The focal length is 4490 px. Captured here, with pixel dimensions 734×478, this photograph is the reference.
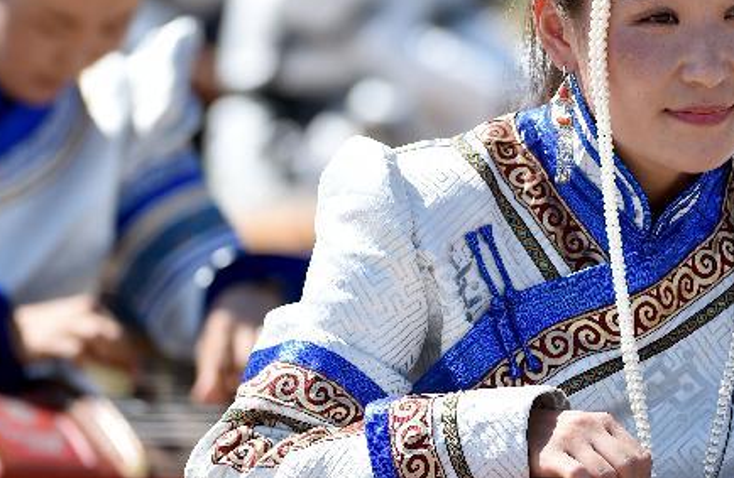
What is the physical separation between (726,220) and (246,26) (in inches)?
349

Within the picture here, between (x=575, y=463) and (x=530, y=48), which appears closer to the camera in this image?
(x=575, y=463)

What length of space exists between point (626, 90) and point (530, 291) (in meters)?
0.25

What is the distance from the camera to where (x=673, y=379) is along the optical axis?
16.2 ft

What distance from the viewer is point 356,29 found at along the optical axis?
14.1m

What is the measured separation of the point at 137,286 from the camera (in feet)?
24.8

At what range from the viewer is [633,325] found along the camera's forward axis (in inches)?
193

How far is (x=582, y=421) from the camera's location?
14.4 feet

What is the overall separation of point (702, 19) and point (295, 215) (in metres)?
6.64

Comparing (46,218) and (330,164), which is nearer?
(330,164)

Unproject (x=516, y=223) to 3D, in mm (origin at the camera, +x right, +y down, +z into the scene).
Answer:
(165, -17, 4943)

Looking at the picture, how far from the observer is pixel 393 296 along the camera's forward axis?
478 cm

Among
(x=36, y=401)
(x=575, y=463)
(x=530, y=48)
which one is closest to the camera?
(x=575, y=463)

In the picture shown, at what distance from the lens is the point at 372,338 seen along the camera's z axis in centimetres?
477

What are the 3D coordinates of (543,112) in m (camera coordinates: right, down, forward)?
(0.20, -0.14, 5.11)

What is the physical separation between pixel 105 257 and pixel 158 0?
6983 millimetres

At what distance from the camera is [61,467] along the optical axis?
6590mm

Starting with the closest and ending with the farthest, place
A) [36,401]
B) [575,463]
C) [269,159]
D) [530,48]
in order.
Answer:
[575,463]
[530,48]
[36,401]
[269,159]

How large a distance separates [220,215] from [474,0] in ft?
26.1

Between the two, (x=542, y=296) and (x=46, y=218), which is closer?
(x=542, y=296)

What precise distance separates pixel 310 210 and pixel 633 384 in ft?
22.4

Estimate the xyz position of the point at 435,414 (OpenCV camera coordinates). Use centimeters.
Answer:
(7, 17, 444)

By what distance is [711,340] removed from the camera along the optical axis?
4994 mm
